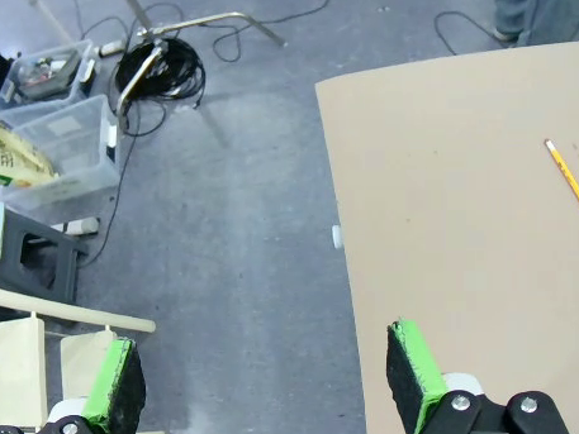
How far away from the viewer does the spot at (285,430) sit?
Approximately 4.1 ft.
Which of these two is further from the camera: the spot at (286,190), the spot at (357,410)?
The spot at (286,190).
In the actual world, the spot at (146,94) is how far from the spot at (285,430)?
Approximately 4.6 ft.
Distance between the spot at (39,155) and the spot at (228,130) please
Approximately 2.7 ft.
